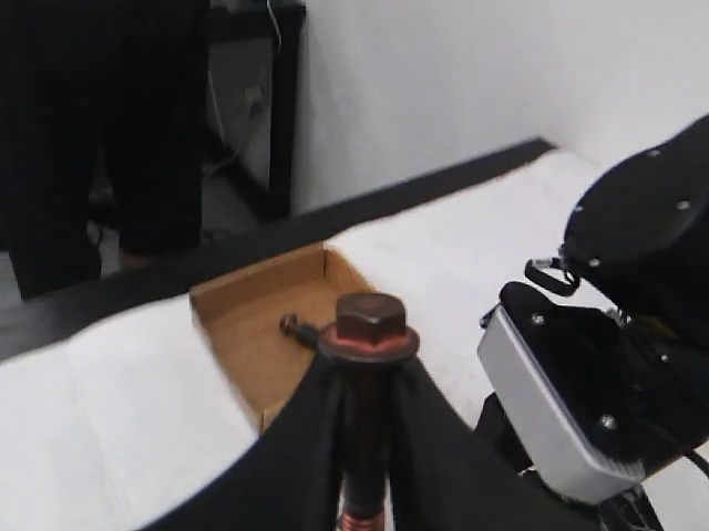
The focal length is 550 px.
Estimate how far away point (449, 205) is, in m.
0.760
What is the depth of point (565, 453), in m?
0.180
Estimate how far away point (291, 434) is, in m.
0.083
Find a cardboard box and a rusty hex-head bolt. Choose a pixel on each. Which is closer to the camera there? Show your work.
Cardboard box: pixel (253, 333), depth ~ 54.0 cm
Rusty hex-head bolt: pixel (366, 333), depth ~ 10.1 cm
Comparison: 10.1 < 54.0
Answer: rusty hex-head bolt
